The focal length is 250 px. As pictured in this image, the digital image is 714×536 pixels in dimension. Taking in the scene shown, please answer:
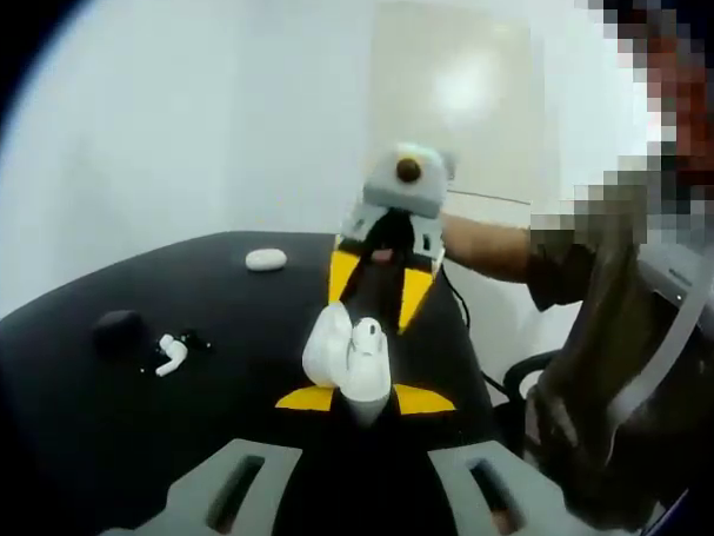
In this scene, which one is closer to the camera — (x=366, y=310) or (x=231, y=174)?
(x=366, y=310)

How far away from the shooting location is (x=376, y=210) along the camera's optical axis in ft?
0.763

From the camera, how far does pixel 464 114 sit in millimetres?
583

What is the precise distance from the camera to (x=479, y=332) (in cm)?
75.0

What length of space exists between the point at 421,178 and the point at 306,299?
0.166 metres

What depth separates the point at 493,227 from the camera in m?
0.317

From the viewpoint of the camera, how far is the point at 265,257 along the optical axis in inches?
14.04

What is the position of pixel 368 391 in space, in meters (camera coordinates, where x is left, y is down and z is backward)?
(-0.004, 0.049, -0.090)

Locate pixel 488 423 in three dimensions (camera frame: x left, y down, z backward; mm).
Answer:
(-69, 83, -100)

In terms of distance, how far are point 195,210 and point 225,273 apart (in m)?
0.499

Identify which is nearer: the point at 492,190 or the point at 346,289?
the point at 346,289

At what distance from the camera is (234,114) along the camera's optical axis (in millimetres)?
695

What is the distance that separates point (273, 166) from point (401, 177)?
0.651m

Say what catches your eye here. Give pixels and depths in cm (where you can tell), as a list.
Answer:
- loose white earbud (171, 353): 13.1 cm
- open white charging case (347, 359): 10.4 cm
- closed white oval charging case (266, 258): 35.6 cm
- small dark rounded case (119, 330)

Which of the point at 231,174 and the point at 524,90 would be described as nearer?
the point at 524,90

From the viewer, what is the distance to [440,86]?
570mm

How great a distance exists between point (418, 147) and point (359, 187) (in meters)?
0.517

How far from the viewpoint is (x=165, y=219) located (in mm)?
543
